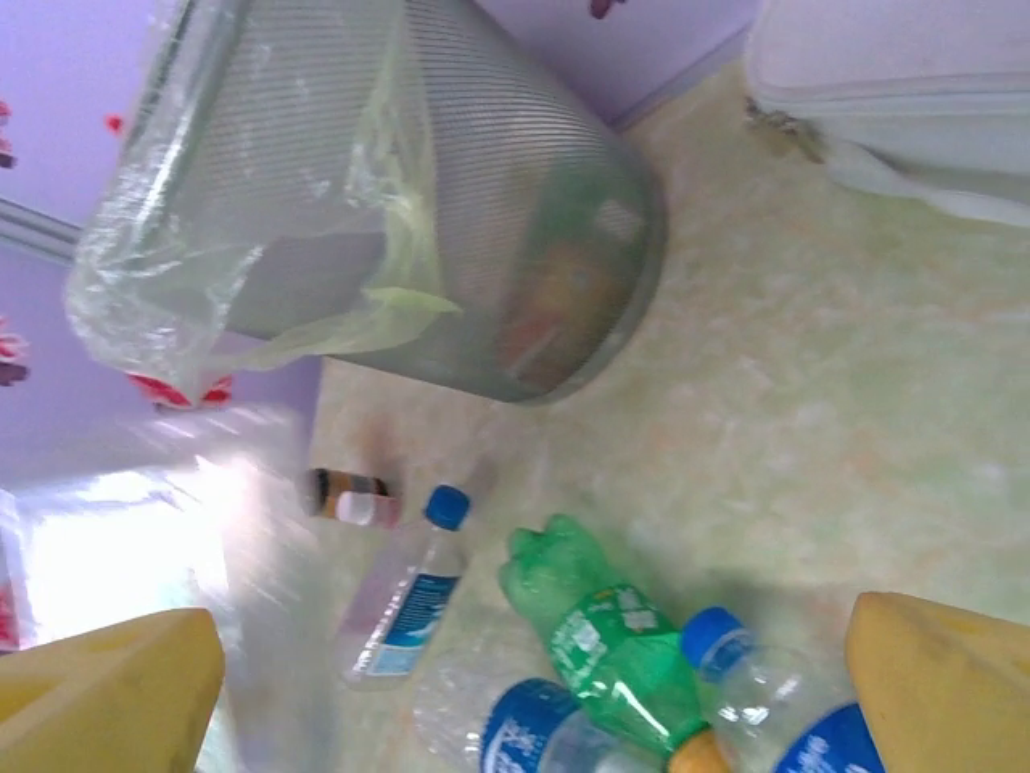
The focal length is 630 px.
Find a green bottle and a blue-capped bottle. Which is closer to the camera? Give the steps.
Green bottle: pixel (613, 648), depth ≈ 29.3 cm
Blue-capped bottle: pixel (784, 717), depth ≈ 23.6 cm
Comparison: 23.6 < 29.3
Closer to the camera: blue-capped bottle
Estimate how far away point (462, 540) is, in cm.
49.0
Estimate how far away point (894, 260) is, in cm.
30.4
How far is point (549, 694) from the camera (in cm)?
32.9
